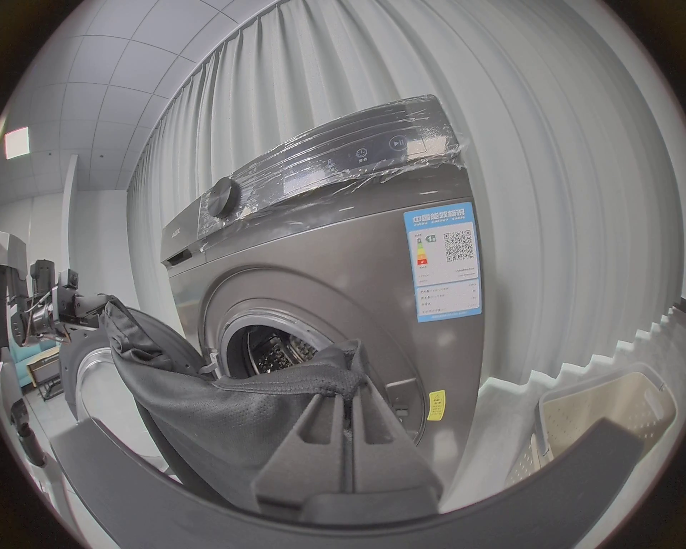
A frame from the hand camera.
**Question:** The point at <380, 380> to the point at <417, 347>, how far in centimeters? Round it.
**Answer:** That's roughly 7 centimetres.

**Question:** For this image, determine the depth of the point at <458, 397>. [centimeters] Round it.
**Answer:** Estimated at 18 centimetres.

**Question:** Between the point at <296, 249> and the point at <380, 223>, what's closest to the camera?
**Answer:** The point at <380, 223>.

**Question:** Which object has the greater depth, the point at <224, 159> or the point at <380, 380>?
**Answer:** The point at <224, 159> is further away.

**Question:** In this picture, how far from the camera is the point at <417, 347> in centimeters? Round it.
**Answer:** About 19 centimetres.

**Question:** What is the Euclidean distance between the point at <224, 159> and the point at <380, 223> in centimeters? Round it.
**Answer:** Looks like 120 centimetres.

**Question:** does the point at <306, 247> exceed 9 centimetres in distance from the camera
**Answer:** Yep.

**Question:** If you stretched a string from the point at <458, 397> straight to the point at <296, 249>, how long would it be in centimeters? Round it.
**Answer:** Roughly 27 centimetres in a straight line.

